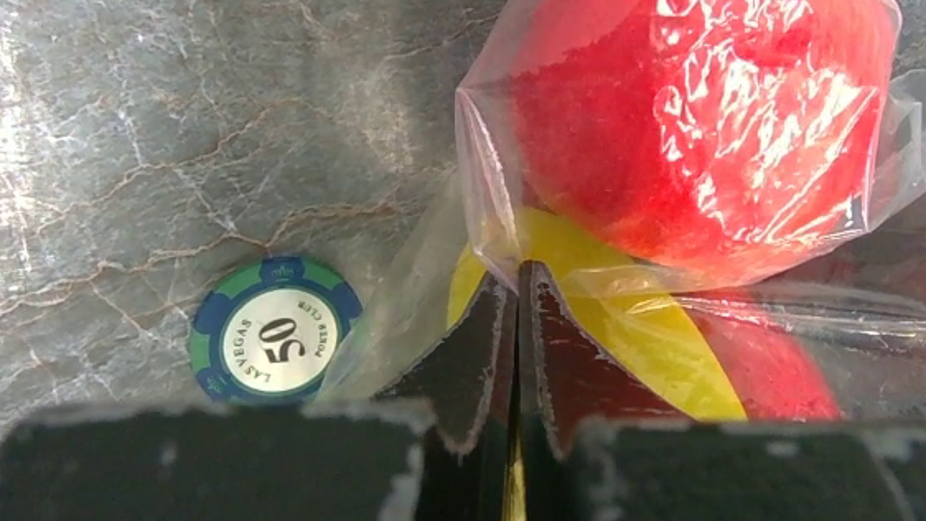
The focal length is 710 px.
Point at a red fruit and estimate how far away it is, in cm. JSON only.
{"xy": [704, 63], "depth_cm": 13.4}
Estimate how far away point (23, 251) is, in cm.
14.2
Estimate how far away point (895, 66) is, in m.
0.249
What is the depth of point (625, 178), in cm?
14.0
